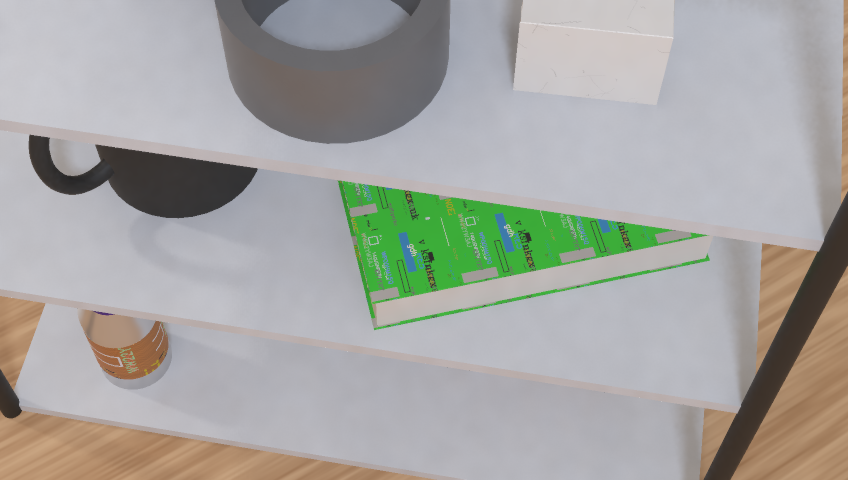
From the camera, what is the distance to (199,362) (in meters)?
0.856

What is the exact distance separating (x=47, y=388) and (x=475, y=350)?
314mm

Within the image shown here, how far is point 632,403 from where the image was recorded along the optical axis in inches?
33.16

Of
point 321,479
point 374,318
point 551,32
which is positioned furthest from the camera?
point 321,479

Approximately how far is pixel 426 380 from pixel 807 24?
361mm

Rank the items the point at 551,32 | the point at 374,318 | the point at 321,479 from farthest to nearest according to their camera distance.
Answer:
1. the point at 321,479
2. the point at 374,318
3. the point at 551,32

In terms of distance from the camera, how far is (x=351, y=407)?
33.07 inches

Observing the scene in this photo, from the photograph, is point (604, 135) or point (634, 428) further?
point (634, 428)

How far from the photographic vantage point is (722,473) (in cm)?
72.5

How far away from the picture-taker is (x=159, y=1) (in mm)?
595

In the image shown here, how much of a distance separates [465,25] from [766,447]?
0.388m

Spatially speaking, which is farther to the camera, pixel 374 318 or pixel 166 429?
pixel 166 429

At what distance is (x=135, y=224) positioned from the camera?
28.42 inches

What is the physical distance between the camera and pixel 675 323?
0.692 metres

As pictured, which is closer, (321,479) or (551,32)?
(551,32)

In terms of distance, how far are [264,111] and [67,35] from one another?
0.103 meters

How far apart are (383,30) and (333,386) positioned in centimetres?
32.2

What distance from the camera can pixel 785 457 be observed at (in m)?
0.833

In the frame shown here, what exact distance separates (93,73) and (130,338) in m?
0.255

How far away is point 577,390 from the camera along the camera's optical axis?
84.7 centimetres

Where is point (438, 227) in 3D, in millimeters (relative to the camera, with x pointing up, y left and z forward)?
(6, -7, 687)

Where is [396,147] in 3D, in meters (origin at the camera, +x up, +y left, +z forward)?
(0.038, 0.011, 0.554)

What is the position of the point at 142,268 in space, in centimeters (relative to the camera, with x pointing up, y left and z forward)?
(-1.5, 15.0, 70.8)
